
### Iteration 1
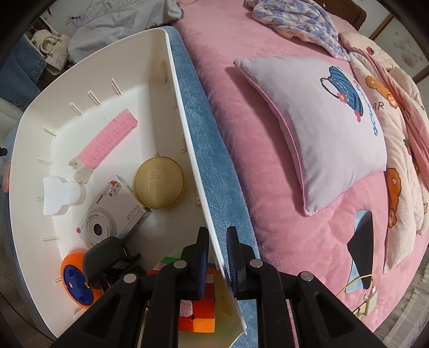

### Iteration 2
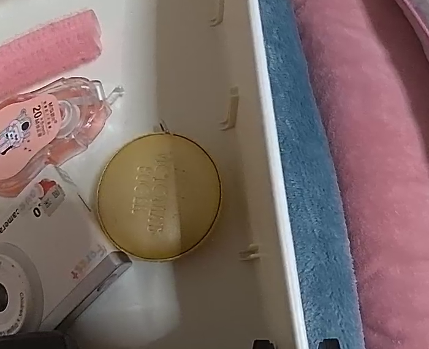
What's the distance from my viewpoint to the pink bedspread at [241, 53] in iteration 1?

35.1 centimeters

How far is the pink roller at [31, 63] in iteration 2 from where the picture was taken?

17.2 centimeters

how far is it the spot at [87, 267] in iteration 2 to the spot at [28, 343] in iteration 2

3.9 centimeters

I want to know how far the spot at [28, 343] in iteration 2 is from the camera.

11.9 centimeters

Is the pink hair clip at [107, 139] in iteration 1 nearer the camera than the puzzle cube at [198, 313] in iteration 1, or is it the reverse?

the puzzle cube

